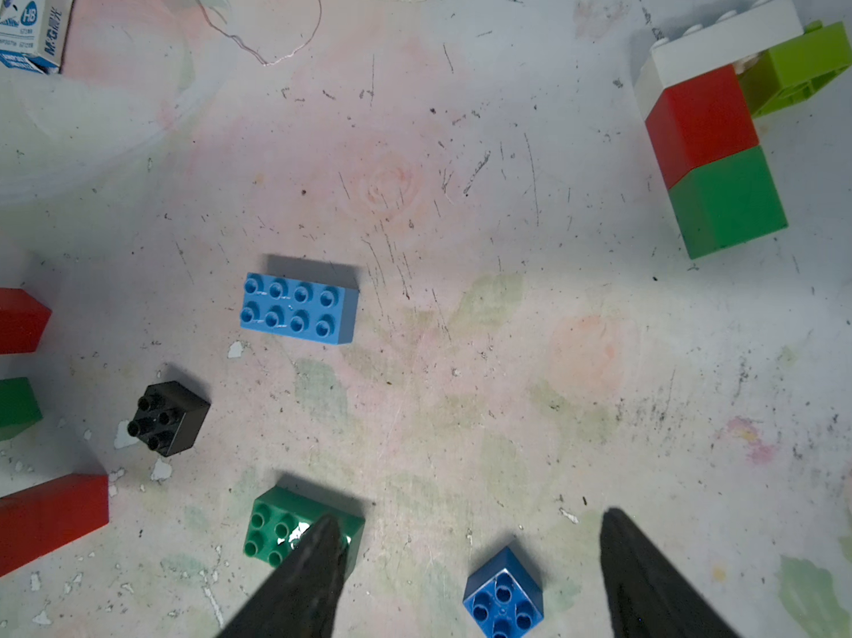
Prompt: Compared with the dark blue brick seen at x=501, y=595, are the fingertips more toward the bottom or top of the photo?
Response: top

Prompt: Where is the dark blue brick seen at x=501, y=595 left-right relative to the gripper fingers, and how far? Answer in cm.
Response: right 2.0 cm

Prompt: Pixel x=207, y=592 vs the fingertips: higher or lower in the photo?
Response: lower

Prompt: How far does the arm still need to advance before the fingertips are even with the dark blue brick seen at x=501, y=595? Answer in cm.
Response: around 5.9 cm

